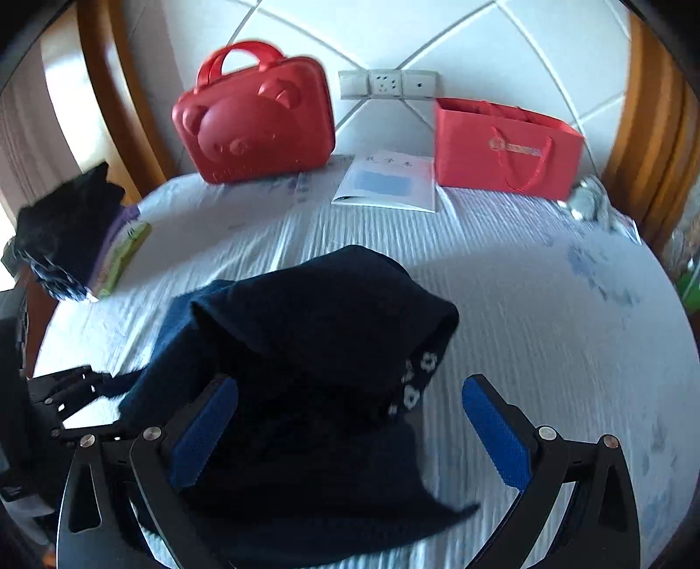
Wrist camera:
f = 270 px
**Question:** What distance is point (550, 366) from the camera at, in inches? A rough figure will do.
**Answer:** It's roughly 9 in from the lens.

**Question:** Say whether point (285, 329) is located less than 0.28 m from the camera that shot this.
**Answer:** Yes

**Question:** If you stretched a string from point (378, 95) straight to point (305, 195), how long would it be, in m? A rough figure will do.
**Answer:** Straight line: 0.39 m.

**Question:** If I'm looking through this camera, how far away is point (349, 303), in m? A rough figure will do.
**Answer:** Close to 0.15 m.

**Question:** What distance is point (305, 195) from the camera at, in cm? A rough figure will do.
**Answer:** Roughly 45 cm from the viewpoint.

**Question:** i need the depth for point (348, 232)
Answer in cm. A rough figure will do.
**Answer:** Around 38 cm.

